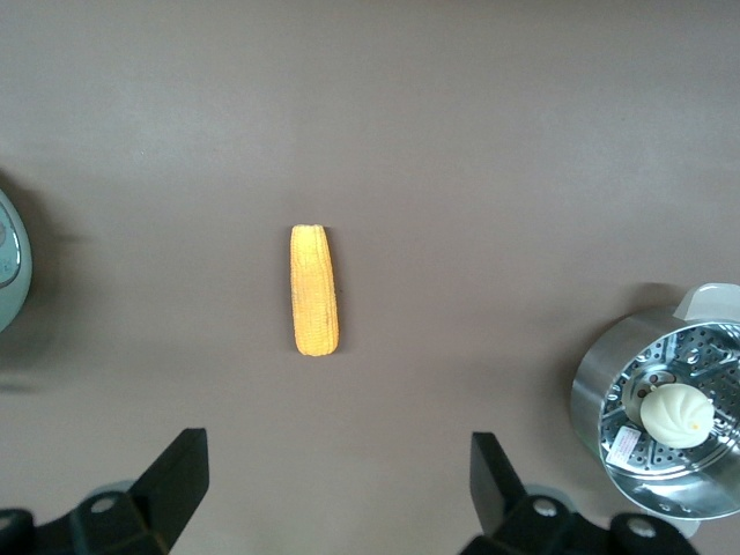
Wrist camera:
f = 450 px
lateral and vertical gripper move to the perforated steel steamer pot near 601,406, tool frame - right by 27cm, then down by 12cm
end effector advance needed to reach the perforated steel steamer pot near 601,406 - 31cm
